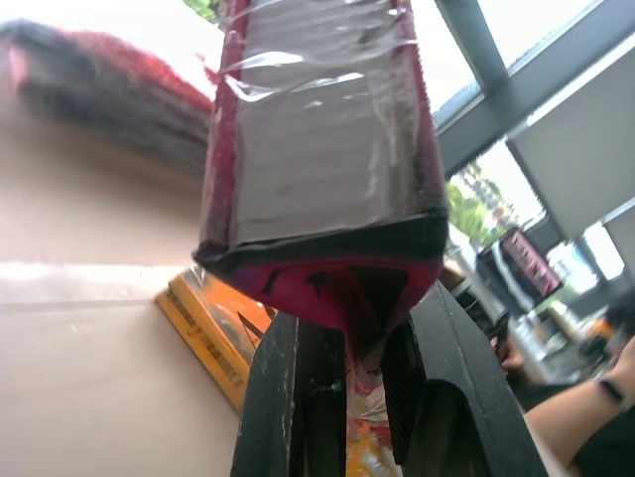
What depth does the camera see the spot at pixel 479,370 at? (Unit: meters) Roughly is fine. roughly 0.06 metres
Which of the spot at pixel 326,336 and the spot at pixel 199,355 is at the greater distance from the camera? the spot at pixel 199,355
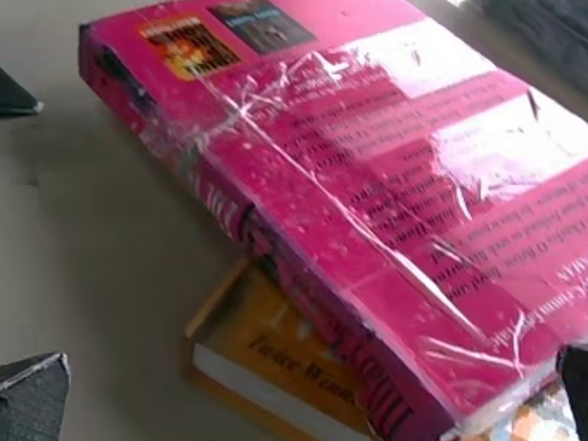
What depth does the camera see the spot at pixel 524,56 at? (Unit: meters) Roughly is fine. roughly 0.46 metres
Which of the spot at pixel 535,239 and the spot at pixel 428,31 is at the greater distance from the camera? the spot at pixel 428,31
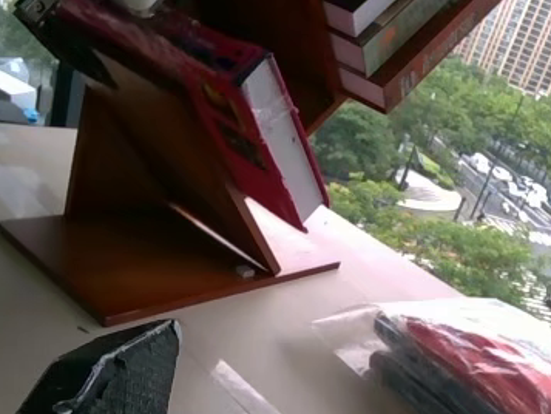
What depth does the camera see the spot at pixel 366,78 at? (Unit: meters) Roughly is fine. roughly 0.37 metres
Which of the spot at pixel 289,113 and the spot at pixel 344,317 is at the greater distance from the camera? the spot at pixel 344,317
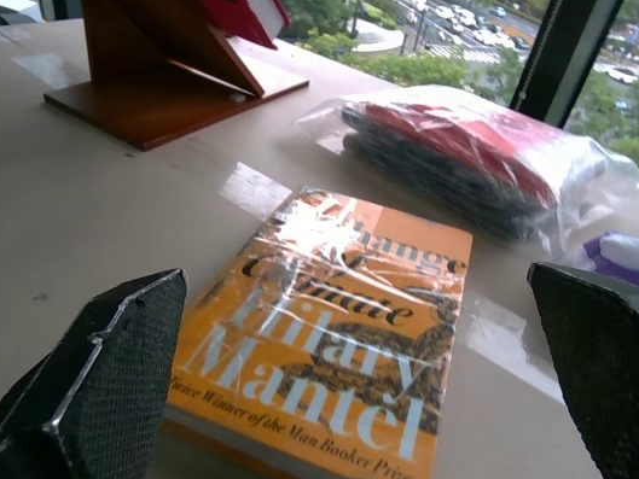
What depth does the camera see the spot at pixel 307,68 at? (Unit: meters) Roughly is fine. roughly 0.69 metres
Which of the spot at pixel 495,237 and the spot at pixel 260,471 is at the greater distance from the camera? the spot at pixel 495,237
